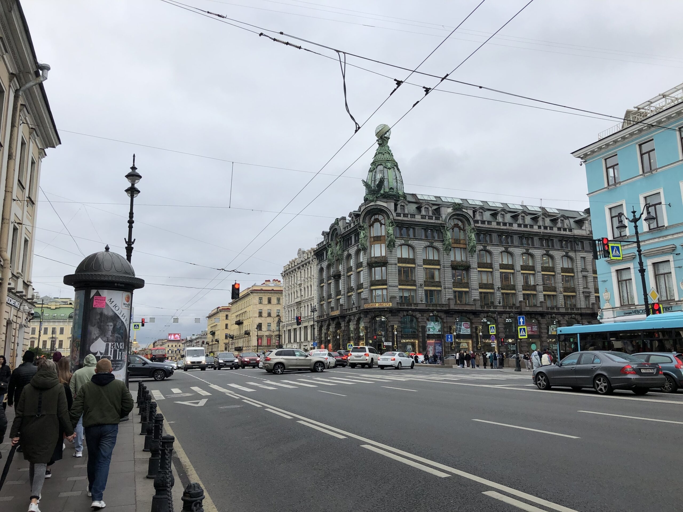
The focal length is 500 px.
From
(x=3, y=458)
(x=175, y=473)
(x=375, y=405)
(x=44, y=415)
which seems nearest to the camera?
(x=44, y=415)

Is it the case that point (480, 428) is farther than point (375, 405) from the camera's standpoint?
No

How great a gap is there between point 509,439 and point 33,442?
7158mm

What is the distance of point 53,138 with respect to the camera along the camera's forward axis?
23141mm

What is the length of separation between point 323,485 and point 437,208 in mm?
65909

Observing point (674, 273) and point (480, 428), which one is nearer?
point (480, 428)

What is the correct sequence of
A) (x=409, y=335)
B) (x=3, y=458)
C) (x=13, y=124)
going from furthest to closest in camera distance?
(x=409, y=335) → (x=13, y=124) → (x=3, y=458)

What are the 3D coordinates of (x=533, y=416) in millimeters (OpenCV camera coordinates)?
(4336, 3631, 11188)

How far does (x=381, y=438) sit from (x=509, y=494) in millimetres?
3652

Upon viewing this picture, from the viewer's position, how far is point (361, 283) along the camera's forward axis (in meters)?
66.4

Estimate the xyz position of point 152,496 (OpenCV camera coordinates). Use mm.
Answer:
(-2275, 2894, 5953)

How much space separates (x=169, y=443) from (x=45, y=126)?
20.8 meters

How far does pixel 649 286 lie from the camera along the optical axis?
105 feet

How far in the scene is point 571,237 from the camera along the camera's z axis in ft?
247

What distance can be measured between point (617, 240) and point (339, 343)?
48031 millimetres

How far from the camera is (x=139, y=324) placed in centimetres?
5091

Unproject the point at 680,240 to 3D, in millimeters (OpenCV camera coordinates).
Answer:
(20786, -957, 30375)

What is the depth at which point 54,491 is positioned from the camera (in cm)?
638

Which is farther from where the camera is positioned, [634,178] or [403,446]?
[634,178]

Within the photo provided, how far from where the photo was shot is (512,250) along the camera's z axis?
7131cm

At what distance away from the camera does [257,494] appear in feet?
19.8

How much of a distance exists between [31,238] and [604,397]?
24.5 meters

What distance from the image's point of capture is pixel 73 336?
38.2ft
